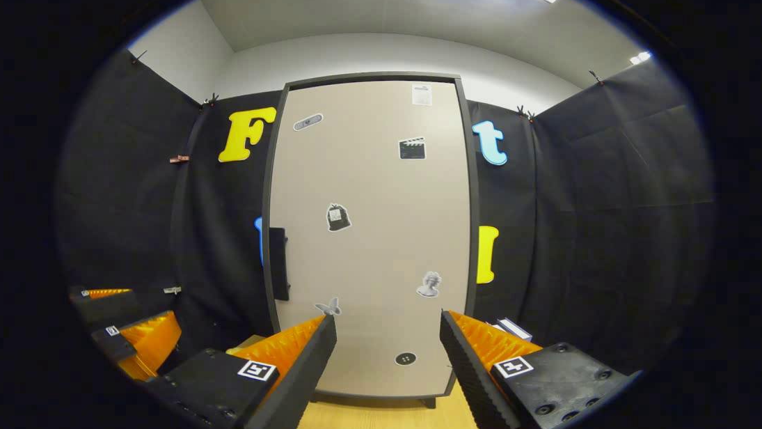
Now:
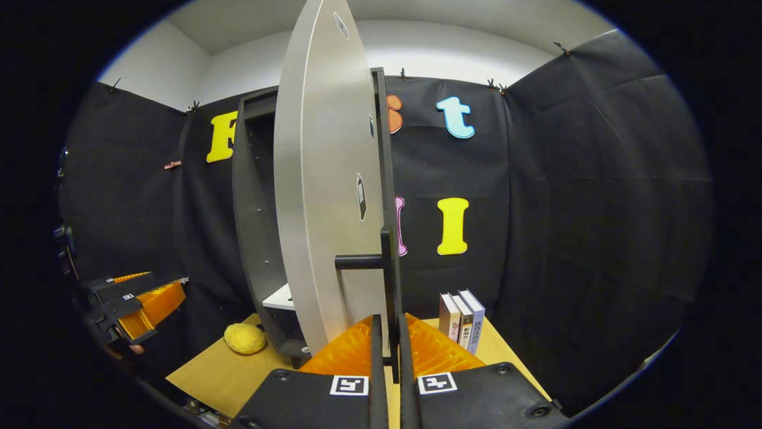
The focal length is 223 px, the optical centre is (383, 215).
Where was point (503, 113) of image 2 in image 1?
[531, 141]
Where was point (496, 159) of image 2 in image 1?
[524, 187]
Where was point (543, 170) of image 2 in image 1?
[570, 199]
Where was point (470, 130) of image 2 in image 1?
[503, 157]
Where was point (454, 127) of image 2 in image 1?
[489, 153]
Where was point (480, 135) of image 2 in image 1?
[511, 162]
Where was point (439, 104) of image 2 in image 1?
[475, 127]
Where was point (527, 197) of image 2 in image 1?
[552, 226]
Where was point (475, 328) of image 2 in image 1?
hidden
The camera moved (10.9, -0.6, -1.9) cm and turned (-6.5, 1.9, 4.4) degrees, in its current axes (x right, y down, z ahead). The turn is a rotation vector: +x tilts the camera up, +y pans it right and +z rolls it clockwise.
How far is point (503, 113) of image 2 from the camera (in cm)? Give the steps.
In image 1: (531, 141)
Lens distortion: too large to triangulate
Depth by eye ≈ 96.8 cm
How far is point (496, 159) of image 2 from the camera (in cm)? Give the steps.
In image 1: (524, 187)
Lens distortion: too large to triangulate
Depth by eye ≈ 98.7 cm
